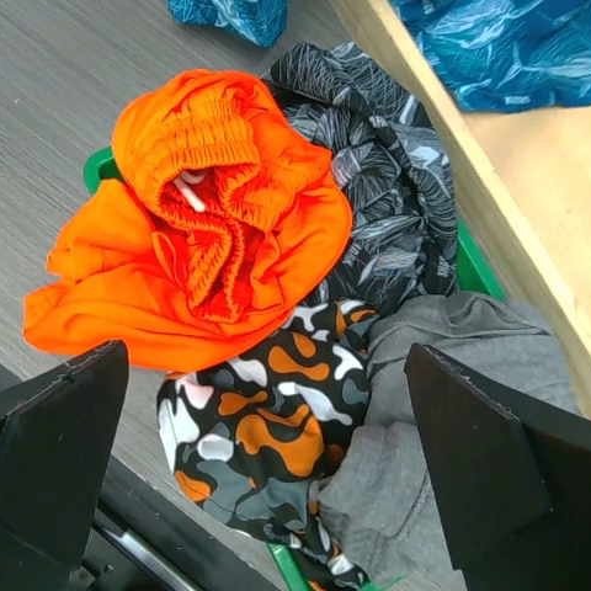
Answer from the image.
Q1. What is the projected distance from the fingertips to the dark leaf-patterned garment at pixel (372, 185) along the approach direction, in centimetres?
A1. around 19.6 centimeters

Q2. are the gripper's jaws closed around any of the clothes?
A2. no, they're open

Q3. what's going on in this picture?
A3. a gripper is over a pile of crumpled clothes in orange, grey and dark patterns, sitting on something green beside a wooden edge with blue patterned fabric past it.

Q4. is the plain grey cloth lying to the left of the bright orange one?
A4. no, the plain grey cloth is to the right of the orange one.

